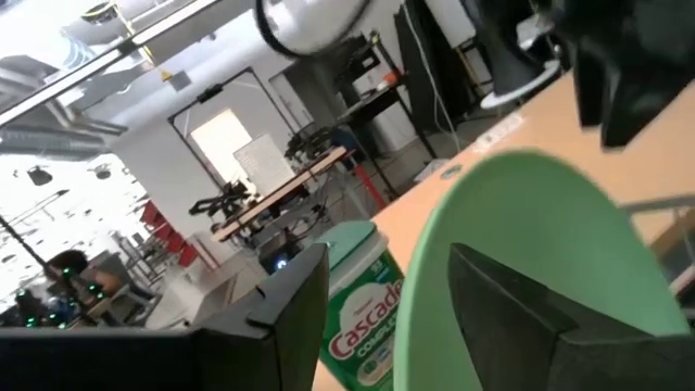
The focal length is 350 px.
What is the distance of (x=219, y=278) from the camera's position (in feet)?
16.70

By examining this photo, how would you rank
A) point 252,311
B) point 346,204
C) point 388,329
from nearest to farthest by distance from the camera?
point 252,311 → point 388,329 → point 346,204

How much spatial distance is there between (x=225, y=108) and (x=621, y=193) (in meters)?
3.69

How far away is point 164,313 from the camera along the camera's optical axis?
14.560ft

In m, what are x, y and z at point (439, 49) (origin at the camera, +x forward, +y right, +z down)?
(3.799, 0.964, -1.621)

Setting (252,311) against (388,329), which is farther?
(388,329)

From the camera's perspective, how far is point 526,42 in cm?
178.4

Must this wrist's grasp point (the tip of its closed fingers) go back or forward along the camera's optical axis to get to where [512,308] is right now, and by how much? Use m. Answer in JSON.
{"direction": "back", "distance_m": 0.040}

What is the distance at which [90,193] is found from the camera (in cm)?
452.1

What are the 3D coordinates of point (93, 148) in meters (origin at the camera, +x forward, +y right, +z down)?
(4.479, -3.304, -0.650)

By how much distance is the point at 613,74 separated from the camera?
0.562 ft

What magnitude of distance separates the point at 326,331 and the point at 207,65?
187.29 inches

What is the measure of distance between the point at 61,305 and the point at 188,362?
3676mm

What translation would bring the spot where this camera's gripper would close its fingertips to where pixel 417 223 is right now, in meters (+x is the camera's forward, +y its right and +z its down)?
(0.739, 0.152, 0.040)

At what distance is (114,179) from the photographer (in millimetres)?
4597

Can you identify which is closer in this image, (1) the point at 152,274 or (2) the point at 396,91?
(2) the point at 396,91

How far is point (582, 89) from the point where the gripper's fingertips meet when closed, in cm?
18.9

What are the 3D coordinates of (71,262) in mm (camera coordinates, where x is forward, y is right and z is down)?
(3313, -2663, 606)

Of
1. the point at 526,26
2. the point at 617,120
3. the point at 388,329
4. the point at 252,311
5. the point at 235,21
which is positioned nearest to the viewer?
the point at 252,311

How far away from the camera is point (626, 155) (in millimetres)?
587

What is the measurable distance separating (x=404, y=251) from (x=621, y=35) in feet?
2.07

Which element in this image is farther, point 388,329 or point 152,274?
point 152,274

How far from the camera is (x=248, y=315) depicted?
0.06 m

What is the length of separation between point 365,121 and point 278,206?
1.14 metres

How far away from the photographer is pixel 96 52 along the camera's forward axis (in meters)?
3.20

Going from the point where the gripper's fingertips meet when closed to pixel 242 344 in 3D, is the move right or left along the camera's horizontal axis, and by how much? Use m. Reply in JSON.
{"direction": "left", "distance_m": 0.024}

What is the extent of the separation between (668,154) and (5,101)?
4.09 m
